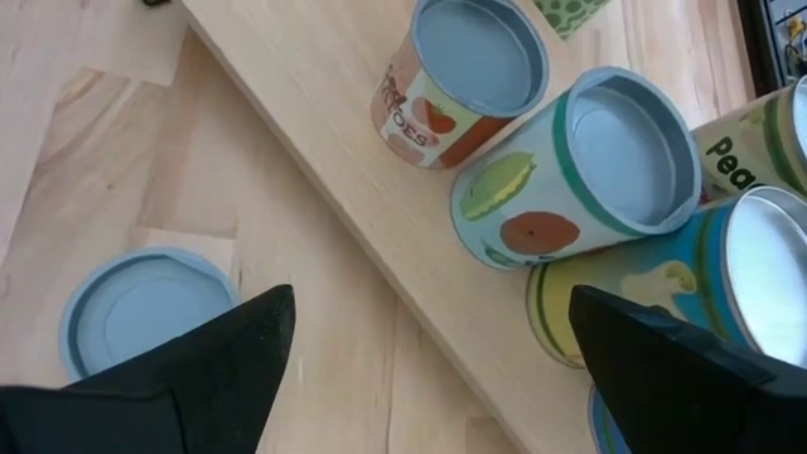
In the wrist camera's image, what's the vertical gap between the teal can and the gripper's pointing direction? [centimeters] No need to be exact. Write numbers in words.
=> Down three centimetres.
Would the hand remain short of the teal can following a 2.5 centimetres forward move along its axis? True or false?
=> True.
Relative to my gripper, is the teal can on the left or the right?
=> Left.
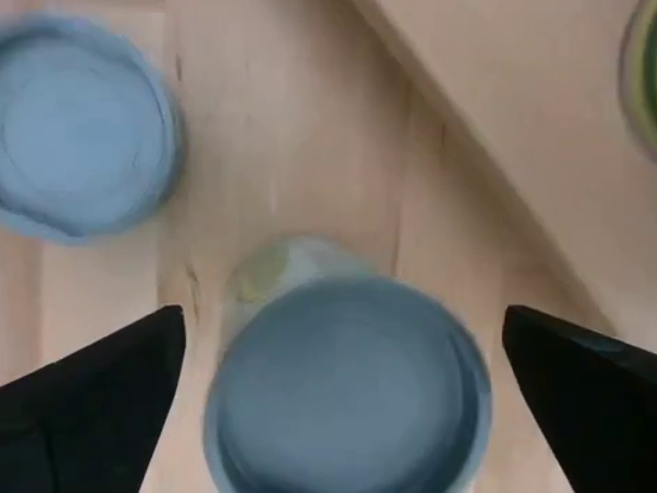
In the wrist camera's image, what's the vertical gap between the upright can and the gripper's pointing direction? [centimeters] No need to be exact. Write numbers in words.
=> Down one centimetre.
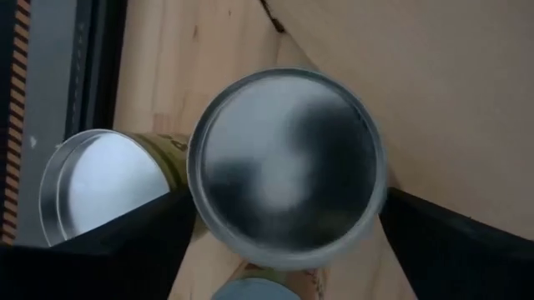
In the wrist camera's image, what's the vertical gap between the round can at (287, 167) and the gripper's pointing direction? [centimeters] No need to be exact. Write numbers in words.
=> Up two centimetres.
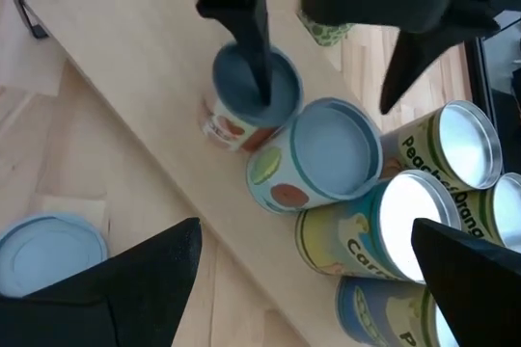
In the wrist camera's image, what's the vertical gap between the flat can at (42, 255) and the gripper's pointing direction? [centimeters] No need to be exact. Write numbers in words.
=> Down six centimetres.
